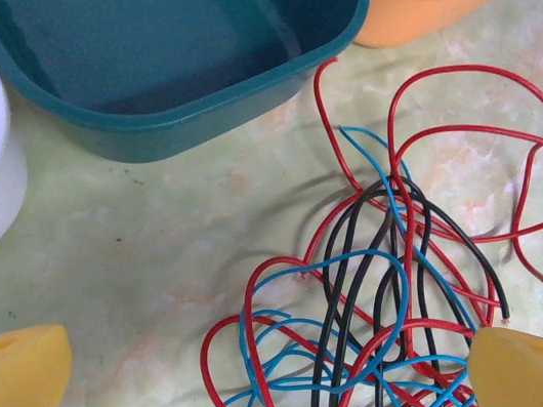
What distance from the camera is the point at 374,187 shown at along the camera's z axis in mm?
206

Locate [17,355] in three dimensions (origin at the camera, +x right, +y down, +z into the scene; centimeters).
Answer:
(-4.6, 2.8, 7.2)

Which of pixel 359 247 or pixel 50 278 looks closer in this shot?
pixel 50 278

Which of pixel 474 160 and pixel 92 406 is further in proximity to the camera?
pixel 474 160

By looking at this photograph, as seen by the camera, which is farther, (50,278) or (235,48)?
(235,48)

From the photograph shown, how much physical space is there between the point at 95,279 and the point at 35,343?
11.1 centimetres

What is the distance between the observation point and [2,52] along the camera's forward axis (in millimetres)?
134

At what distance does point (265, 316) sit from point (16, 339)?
13.1 centimetres

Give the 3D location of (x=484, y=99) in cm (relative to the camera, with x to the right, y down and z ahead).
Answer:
(14.5, -7.1, 27.3)

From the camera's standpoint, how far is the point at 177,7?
230mm

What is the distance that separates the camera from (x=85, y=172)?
19.5 centimetres

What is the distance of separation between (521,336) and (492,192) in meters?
0.195

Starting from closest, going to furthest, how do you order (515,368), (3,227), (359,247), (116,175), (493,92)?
1. (515,368)
2. (3,227)
3. (116,175)
4. (359,247)
5. (493,92)

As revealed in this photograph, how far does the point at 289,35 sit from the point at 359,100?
0.189ft

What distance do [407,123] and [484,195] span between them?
65 millimetres

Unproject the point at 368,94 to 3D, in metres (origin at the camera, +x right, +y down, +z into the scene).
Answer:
(0.060, -0.068, 0.251)

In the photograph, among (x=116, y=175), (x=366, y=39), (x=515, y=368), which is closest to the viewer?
(x=515, y=368)

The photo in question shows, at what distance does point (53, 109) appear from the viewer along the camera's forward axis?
133 millimetres

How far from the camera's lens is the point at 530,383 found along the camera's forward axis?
7.3cm

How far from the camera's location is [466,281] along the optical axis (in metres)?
0.229

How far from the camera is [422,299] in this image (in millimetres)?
209

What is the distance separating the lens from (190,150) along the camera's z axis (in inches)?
8.32

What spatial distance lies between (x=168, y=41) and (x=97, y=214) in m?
0.104
